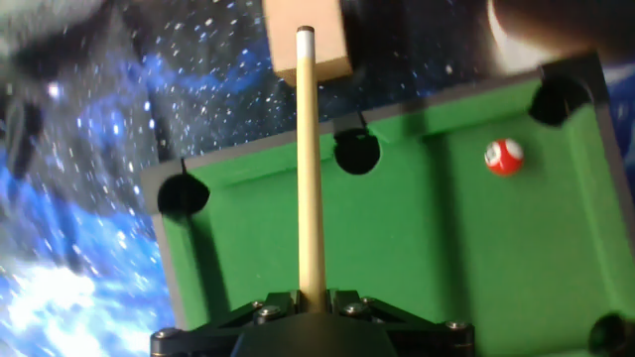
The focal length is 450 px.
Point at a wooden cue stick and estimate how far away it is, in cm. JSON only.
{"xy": [309, 170], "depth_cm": 19.1}
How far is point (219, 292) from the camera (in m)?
0.37
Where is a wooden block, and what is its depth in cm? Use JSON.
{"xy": [331, 42], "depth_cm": 34.7}
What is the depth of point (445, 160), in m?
0.34
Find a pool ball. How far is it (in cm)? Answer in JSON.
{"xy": [503, 157], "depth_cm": 30.9}
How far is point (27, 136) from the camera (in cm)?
45.3
